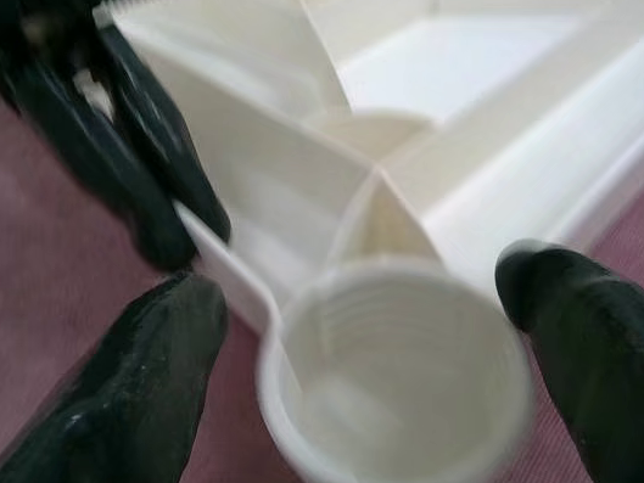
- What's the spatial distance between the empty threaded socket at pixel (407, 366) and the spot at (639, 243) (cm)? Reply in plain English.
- Measured in 3D, the distance from the empty threaded socket at pixel (407, 366) to the spot at (639, 243) is 13.1 cm.
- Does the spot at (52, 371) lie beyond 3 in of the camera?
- Yes
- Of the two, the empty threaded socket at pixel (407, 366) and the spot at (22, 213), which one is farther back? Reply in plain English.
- Out of the empty threaded socket at pixel (407, 366) and the spot at (22, 213), the one further from the camera is the spot at (22, 213).
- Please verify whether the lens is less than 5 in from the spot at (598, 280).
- Yes
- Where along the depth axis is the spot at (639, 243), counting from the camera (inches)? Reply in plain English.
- The spot at (639, 243) has a depth from the camera of 7.8 in.
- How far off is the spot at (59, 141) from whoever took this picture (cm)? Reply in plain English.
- The spot at (59, 141) has a depth from the camera of 13.4 cm.
